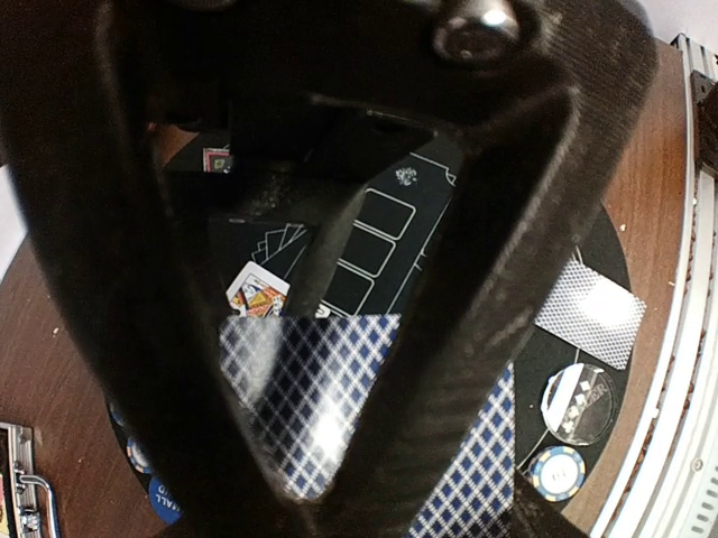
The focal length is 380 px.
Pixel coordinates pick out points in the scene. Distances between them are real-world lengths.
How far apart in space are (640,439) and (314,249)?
0.285 metres

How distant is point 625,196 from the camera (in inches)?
11.50

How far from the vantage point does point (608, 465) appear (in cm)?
22.2

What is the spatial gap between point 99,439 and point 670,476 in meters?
0.498

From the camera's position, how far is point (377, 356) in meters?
0.076

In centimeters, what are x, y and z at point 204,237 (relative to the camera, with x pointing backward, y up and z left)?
(-10.8, 1.3, 5.0)

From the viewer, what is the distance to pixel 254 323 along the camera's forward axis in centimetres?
7.6

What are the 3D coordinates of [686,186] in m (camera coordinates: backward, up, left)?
(-0.288, 0.097, -0.330)

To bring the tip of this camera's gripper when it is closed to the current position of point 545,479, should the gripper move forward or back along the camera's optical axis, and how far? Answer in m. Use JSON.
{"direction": "forward", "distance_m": 0.121}

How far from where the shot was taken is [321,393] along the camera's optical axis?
7.4cm

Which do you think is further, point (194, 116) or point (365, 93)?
point (194, 116)

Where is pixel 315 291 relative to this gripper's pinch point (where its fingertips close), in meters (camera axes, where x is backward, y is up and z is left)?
(-0.031, 0.049, 0.019)

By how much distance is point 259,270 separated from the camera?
30.1 centimetres

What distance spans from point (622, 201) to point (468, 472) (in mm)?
329

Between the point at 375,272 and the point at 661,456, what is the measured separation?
0.924 ft

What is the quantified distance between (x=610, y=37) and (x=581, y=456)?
281 millimetres

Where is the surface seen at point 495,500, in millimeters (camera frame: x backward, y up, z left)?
(-66, -46, -26)

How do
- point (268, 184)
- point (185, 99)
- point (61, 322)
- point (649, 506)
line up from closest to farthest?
point (185, 99), point (268, 184), point (649, 506), point (61, 322)

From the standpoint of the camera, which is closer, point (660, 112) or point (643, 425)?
point (643, 425)

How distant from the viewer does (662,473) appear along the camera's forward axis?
0.692ft

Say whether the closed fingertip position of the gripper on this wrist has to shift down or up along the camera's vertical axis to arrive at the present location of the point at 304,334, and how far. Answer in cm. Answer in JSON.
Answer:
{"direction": "up", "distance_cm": 4.2}

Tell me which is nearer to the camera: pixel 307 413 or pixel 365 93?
pixel 365 93

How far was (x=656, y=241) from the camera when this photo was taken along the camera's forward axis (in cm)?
27.4

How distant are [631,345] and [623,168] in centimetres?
17.6

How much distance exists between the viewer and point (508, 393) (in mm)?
72

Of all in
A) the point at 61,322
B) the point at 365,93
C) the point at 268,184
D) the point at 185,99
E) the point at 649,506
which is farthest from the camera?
the point at 61,322

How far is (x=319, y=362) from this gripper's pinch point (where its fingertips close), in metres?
0.042
